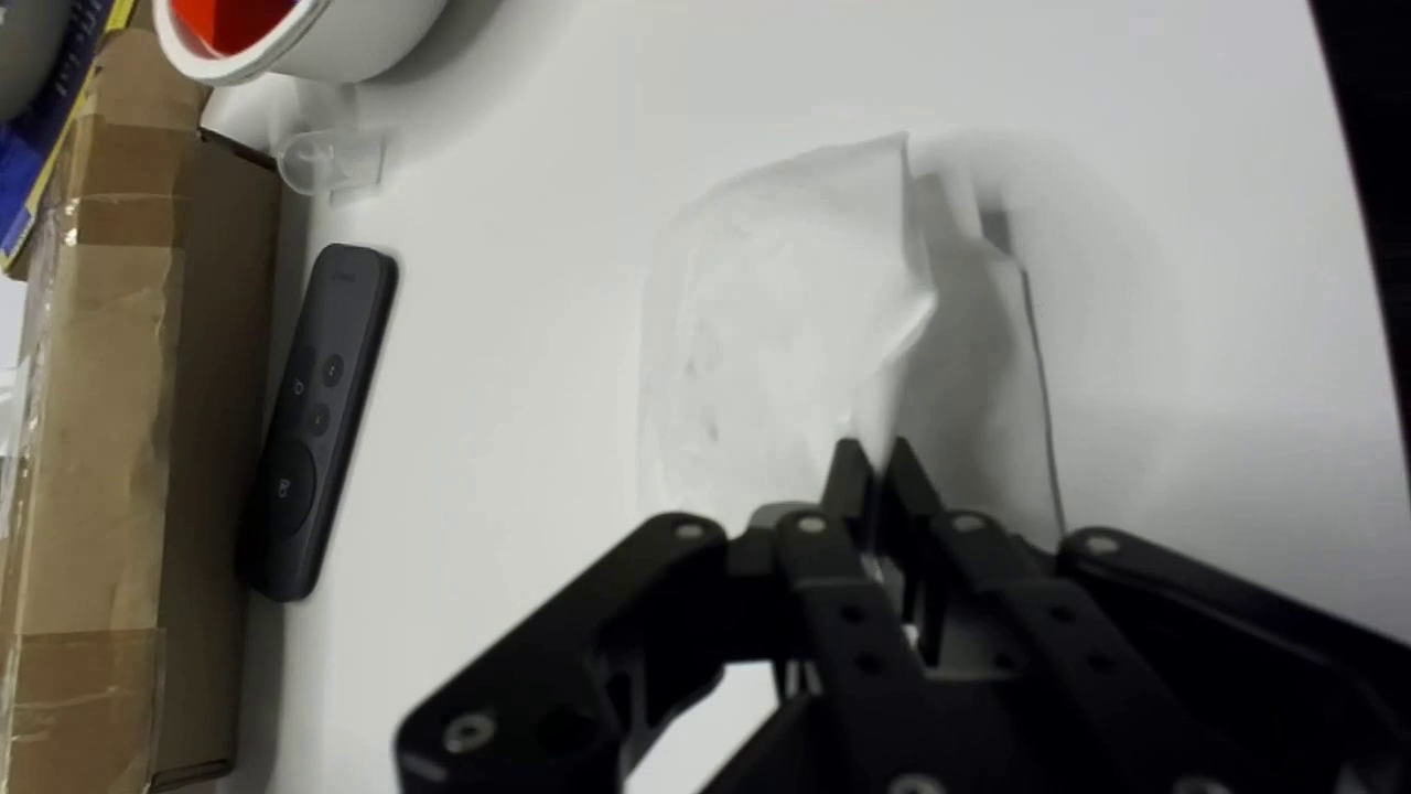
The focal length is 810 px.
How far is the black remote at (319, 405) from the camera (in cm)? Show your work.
True size ≈ 13.8 cm
Endpoints: (268, 595), (362, 248)
Apparent size = sqrt((362 - 268)^2 + (595 - 248)^2) = 360 px
Depth = focal length * true size / apparent size = 810 * 13.8 / 360 = 31.1 cm
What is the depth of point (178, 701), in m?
0.293
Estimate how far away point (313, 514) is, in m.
0.304
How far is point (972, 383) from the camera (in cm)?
17.7
